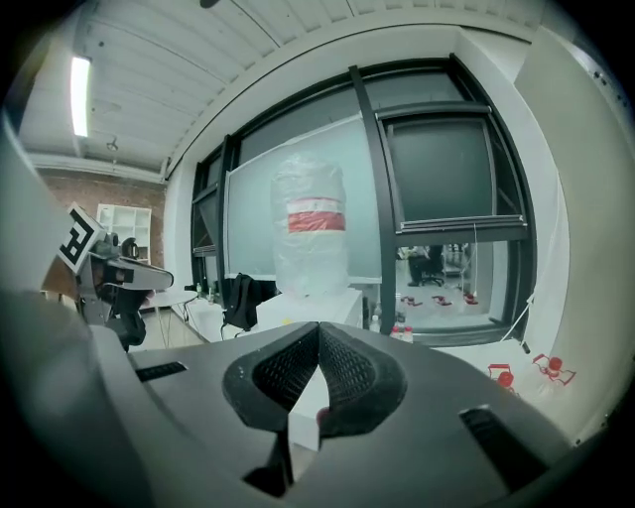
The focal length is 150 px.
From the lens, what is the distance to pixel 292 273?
0.432 m

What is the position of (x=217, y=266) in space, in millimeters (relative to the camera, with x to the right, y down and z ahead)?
(-1157, 193, 1526)

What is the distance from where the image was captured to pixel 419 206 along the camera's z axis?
775mm

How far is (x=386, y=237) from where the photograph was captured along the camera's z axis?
2.605 feet

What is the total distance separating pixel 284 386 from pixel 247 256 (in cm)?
152.5

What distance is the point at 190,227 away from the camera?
1956mm

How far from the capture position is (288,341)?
77mm

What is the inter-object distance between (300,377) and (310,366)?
12 millimetres

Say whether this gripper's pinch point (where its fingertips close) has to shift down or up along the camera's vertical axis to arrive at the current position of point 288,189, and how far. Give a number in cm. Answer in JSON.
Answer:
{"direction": "up", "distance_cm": 23.3}

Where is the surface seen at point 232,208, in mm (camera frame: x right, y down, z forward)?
(-976, -462, 1537)

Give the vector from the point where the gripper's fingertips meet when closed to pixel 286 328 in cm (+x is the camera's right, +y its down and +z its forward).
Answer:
(-1.5, 0.1, -1.2)

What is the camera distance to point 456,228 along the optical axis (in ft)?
2.059

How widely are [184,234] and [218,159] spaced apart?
1290 mm

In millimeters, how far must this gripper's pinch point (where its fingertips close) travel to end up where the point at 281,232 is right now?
368

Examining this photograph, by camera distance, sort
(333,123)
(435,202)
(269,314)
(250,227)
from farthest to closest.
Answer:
1. (250,227)
2. (333,123)
3. (435,202)
4. (269,314)

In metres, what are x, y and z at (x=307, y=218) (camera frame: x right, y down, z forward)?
(-0.033, -0.087, 0.416)

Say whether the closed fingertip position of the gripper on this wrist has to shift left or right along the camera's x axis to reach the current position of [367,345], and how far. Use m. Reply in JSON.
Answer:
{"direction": "right", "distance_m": 0.034}

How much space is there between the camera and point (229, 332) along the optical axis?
105.9 centimetres

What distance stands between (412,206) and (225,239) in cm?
181.6

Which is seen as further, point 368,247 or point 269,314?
point 368,247

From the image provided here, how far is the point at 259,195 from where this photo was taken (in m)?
1.327

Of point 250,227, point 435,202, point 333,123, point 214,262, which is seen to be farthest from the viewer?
point 214,262

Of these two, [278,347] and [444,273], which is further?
[444,273]

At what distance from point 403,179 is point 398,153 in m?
0.188

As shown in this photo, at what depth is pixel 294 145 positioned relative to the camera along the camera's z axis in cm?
114.8

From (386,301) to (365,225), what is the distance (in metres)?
0.472

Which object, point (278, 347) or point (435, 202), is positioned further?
point (435, 202)
